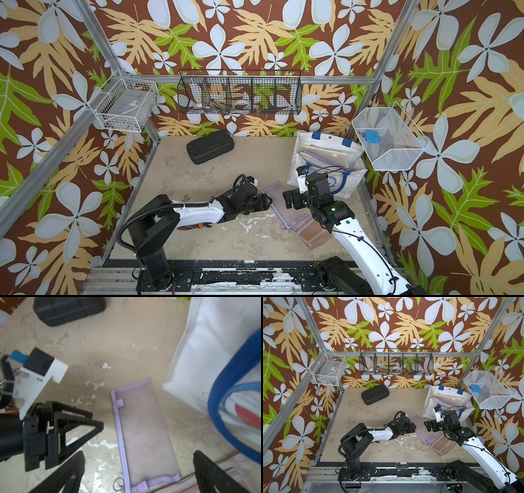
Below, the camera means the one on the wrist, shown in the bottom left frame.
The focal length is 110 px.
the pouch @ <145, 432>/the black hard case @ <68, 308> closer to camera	pouch
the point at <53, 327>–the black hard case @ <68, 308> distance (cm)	11
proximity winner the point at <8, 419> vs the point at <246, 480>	point at <8, 419>
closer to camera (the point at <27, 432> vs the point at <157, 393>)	point at <27, 432>
